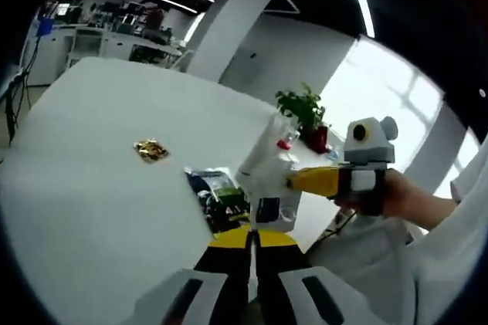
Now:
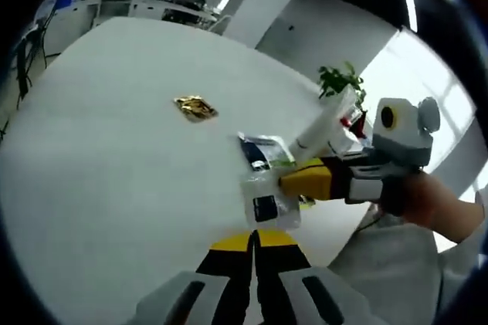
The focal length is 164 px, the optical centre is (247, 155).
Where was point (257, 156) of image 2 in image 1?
[202, 186]
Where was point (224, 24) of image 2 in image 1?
[188, 59]
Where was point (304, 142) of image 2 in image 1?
[245, 169]
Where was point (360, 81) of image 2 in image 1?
[318, 99]
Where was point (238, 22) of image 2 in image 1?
[202, 55]
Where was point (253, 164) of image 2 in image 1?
[199, 195]
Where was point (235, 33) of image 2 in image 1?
[200, 67]
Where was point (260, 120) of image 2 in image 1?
[209, 154]
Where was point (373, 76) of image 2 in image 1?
[332, 92]
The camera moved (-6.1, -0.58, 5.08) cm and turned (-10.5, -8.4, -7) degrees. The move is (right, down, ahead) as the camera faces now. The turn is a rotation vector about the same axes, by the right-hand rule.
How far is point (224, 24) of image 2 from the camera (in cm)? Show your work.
Match in image 1: (188, 59)
Lens distortion: too large to triangulate
Depth by eye ≈ 201.4 cm
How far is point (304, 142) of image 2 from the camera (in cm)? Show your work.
Match in image 1: (245, 169)
Lens distortion: small
With the camera's turn undone = (245, 169) rotated by (10.5, 8.4, 7) degrees = (269, 140)
Parallax in x = 269 - 304 = -35 px
Pixels from centre = 269 - 247 = 22 px
Depth = (focal length * move right - pixels from centre * move ahead) / parallax = (164 * (-6.1) - 22 * 5.08) / (-35) = (-1000.4 - 111.76) / (-35) = -1112.16 / (-35) = 31.8 cm
